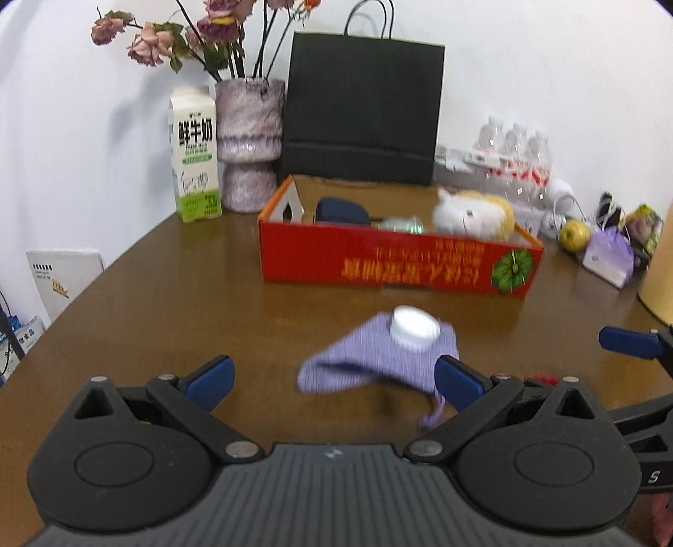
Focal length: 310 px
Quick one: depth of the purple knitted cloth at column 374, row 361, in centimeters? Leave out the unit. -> 20.2
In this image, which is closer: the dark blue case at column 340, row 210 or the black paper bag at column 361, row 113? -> dark blue case
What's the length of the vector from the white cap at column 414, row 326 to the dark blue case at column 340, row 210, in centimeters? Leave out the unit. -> 20.4
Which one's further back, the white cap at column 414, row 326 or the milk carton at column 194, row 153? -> milk carton
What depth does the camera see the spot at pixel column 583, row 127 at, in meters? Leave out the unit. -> 0.513
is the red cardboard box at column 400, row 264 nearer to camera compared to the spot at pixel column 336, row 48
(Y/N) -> Y
